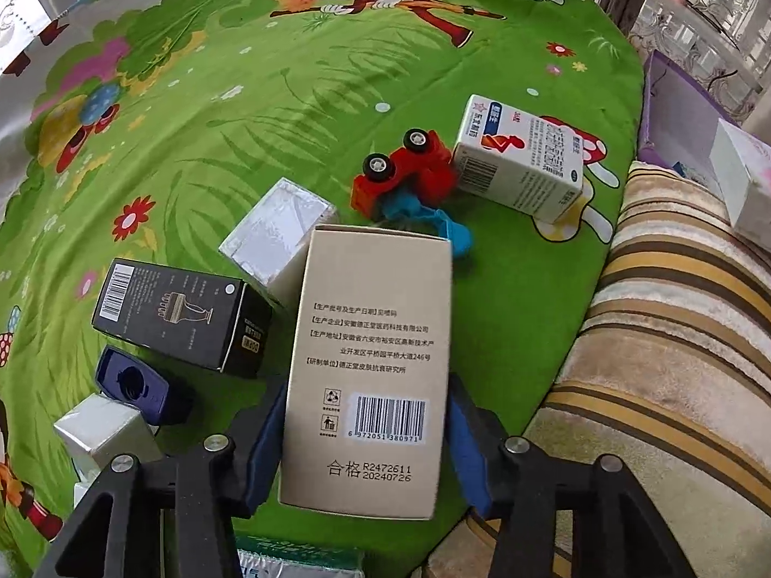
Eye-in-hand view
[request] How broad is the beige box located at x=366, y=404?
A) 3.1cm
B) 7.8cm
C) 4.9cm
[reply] C
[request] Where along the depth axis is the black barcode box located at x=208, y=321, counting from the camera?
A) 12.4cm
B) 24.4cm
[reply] A
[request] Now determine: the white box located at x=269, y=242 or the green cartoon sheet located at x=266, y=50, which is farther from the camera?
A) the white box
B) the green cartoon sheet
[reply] B
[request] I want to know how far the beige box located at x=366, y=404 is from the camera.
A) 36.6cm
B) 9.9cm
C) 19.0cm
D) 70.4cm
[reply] B
